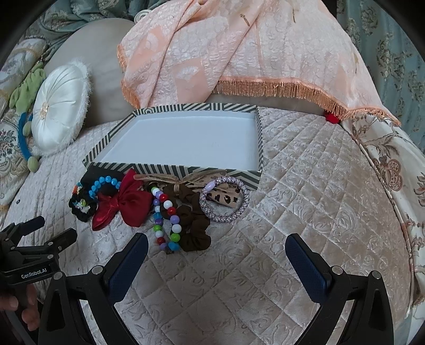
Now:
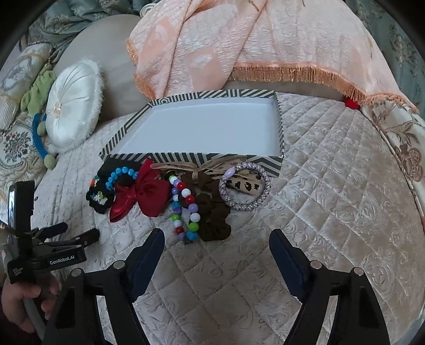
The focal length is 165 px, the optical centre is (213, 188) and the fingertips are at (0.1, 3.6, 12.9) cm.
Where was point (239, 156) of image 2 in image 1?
[219, 170]
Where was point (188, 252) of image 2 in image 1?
[170, 261]
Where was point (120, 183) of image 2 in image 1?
[103, 192]
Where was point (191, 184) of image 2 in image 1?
[173, 196]
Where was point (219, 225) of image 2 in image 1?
[199, 236]
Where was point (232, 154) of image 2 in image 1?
[212, 168]
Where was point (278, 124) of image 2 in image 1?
[258, 139]
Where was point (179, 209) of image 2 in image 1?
[160, 220]
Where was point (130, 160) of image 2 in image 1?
[113, 169]
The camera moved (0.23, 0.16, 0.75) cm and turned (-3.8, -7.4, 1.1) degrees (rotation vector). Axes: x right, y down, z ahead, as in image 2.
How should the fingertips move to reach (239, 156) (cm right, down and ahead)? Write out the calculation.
Same point in image 1: (219, 170)
Lens distortion: small
With the camera's turn undone = (219, 170) rotated by (3.8, 7.4, -1.1) degrees = (240, 158)
Shift in y = 158 − 156 = 2 px, too small to triangulate
Estimated depth ≈ 18.6 cm
Right of the camera = (x − centre x) × depth / focal length = (239 − 213) × 18.6 / 165 = 2.9 cm
Down from the camera = (y − centre y) × depth / focal length = (156 − 188) × 18.6 / 165 = -3.6 cm
From the fingertips = (right, down, depth) − fingertips = (2.9, -3.6, 18.6) − (0.1, 3.6, 12.9) = (2.8, -7.2, 5.7) cm
Would closing now pinch that exact spot? no
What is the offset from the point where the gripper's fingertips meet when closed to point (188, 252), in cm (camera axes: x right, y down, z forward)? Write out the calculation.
Same point in image 1: (170, 261)
Lens distortion: small
With the camera's turn undone = (170, 261) rotated by (3.8, 7.4, -1.1) degrees = (194, 247)
Shift in x = 194 − 188 = 6 px, too small to triangulate
Estimated depth ≈ 15.9 cm
Right of the camera ≈ -2.6 cm
Down from the camera ≈ 6.6 cm
From the fingertips = (right, down, depth) − fingertips = (-2.6, 6.6, 15.9) − (0.1, 3.6, 12.9) = (-2.7, 3.0, 3.0) cm
Would closing now pinch that exact spot? no
